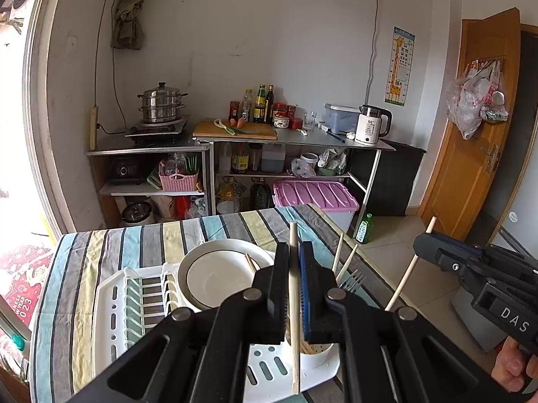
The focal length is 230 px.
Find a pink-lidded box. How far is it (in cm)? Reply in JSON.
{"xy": [315, 194], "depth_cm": 152.2}
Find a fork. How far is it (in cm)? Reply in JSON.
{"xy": [352, 278], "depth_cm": 43.6}
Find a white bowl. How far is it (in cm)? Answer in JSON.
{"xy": [218, 276], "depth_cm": 33.6}
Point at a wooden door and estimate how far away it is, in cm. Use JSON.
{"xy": [483, 129], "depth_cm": 112.4}
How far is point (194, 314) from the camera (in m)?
0.068
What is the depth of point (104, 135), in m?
1.018
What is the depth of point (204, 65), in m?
1.268
